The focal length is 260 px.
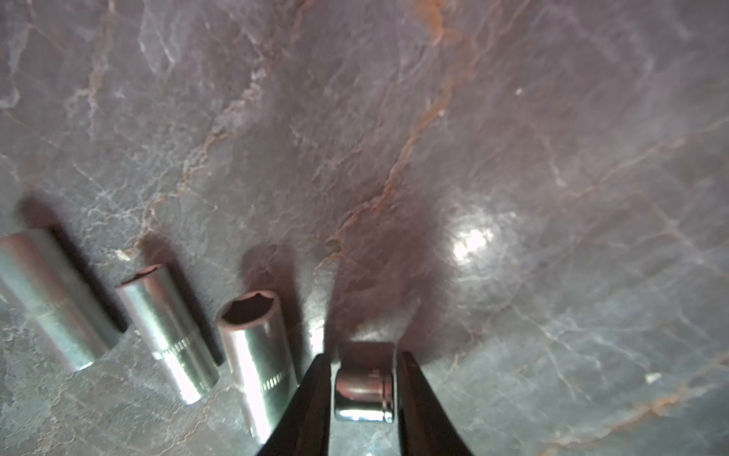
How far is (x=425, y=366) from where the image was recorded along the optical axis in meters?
0.099

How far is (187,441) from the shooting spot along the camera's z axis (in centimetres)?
12.4

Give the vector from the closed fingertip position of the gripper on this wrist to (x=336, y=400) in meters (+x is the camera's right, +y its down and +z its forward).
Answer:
(-0.009, 0.010, 0.000)

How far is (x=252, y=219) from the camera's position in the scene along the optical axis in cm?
8.6

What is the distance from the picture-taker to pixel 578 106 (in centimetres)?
6.9

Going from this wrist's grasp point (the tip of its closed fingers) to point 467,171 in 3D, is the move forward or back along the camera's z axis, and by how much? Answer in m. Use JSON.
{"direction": "back", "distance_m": 0.019}

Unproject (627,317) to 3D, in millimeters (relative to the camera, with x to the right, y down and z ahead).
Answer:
(90, 29, 86)

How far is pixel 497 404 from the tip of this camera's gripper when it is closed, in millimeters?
56

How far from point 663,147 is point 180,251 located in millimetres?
152

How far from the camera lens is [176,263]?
0.308ft

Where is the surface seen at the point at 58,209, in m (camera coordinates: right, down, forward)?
(-0.108, -0.005, 0.091)

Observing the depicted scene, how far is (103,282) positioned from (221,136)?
0.076m

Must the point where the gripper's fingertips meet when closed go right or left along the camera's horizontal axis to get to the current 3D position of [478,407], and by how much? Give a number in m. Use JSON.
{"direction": "right", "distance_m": 0.047}

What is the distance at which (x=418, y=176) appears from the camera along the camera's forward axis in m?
0.078

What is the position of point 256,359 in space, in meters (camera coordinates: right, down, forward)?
(-0.033, 0.040, 0.081)

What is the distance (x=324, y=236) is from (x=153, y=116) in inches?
2.47

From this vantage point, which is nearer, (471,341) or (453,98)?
(453,98)

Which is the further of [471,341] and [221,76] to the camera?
[471,341]

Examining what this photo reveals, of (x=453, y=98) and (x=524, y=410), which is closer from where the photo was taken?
(x=453, y=98)

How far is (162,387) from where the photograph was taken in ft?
0.374

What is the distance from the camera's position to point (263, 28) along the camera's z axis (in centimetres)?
6.9

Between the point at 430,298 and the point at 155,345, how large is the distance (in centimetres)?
9.7

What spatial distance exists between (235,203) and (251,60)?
4.0 centimetres

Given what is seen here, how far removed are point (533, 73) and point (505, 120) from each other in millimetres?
12

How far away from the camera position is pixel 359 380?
0.096 meters
